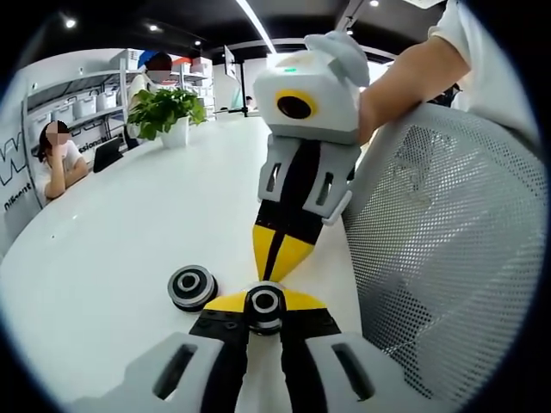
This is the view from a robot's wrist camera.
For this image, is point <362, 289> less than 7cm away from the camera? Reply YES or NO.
NO.

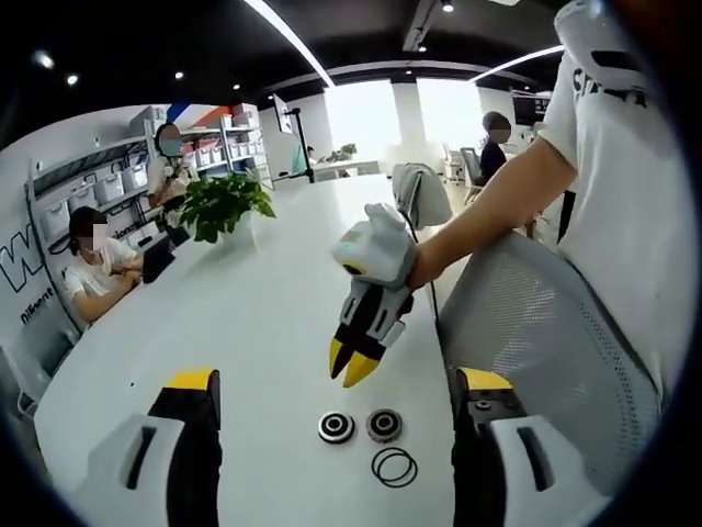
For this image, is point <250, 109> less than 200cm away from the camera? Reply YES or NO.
NO.

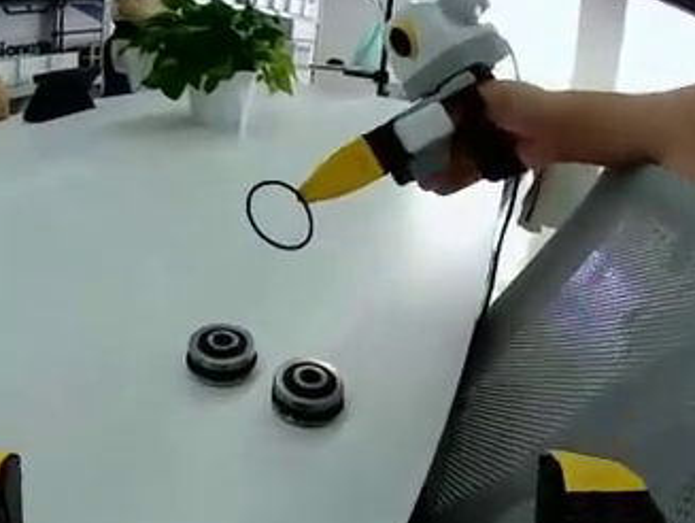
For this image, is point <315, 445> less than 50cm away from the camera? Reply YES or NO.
YES.

